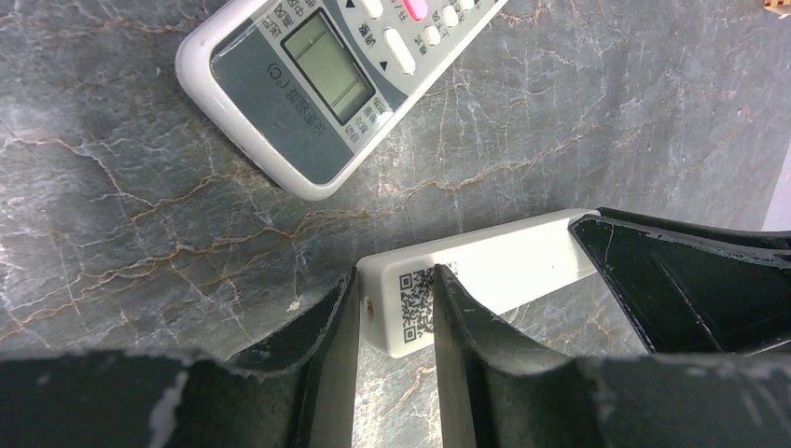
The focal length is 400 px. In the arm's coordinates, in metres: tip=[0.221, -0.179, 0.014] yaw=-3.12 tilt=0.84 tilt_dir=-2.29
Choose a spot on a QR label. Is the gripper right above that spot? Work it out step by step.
QR label: pixel (416, 282)
Spot straight below the gripper: (396, 275)
Gap right in the image ≈ 0.003 m
Gap up in the image ≈ -0.001 m
Image right, in the arm's axes = (cos(yaw), sin(yaw)) = (cos(-3.12), sin(-3.12)) = (-1.000, -0.022)
Image up, in the arm's axes = (-sin(yaw), cos(yaw)) = (0.022, -1.000)
Move = gap right * image right + gap up * image up = 0.003 * (-1.000, -0.022) + (-0.001) * (0.022, -1.000) = (-0.003, 0.001) m
Goal = tip + move = (0.221, -0.179) + (-0.003, 0.001) = (0.218, -0.178) m
Length of the move = sqrt((-0.003)^2 + 0.001^2) = 0.003 m
Lined up (within 0.02 m)? 0.003 < 0.02, so yes
